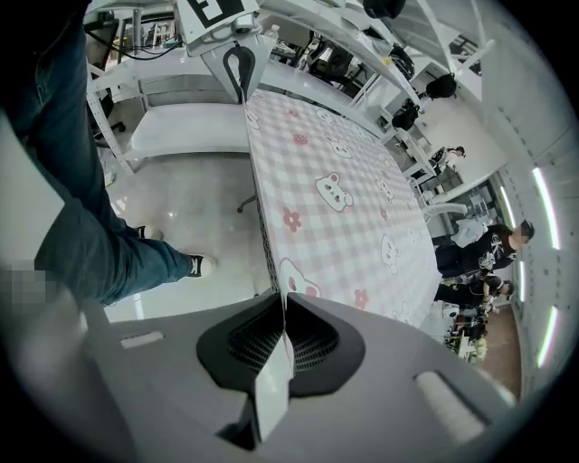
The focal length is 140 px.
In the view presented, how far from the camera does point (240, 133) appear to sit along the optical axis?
2.675 feet

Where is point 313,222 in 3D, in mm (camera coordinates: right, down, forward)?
(37, -7, 201)

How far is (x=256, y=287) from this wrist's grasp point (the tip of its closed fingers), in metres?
0.711

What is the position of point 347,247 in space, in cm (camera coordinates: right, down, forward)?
(9.7, 3.3, 21.3)

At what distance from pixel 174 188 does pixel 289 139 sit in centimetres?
87.0

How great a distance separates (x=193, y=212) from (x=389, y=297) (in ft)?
3.127

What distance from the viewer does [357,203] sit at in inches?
10.48

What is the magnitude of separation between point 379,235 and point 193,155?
119.3 centimetres

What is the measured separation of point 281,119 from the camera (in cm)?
27.1

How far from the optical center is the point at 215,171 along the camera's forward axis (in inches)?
33.79

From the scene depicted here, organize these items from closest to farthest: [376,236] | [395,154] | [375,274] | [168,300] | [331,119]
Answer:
[375,274]
[376,236]
[331,119]
[168,300]
[395,154]

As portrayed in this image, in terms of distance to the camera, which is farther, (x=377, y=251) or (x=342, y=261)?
(x=377, y=251)

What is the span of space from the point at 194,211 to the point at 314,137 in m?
0.775

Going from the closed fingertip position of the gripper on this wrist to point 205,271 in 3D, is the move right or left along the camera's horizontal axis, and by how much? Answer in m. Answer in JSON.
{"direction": "left", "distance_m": 0.413}

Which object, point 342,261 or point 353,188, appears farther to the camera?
point 353,188

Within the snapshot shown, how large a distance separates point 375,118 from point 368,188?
1499mm

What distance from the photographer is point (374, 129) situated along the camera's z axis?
2.787 feet

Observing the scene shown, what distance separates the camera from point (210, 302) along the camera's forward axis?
61.6 cm

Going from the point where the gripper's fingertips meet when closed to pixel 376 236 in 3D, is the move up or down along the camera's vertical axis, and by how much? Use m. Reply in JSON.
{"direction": "up", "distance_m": 0.034}

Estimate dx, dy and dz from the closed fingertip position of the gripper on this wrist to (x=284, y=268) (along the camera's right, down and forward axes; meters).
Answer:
(0.002, -0.005, 0.050)

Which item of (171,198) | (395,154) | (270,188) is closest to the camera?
(270,188)

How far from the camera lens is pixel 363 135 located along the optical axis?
0.459 meters

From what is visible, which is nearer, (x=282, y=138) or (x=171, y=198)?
(x=282, y=138)

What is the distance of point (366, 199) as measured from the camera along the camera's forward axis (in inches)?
11.35

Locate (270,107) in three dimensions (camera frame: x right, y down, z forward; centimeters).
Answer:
(-4.6, -30.0, 27.6)

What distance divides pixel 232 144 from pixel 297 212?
85.6 cm

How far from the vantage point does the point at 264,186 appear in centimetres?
18.2
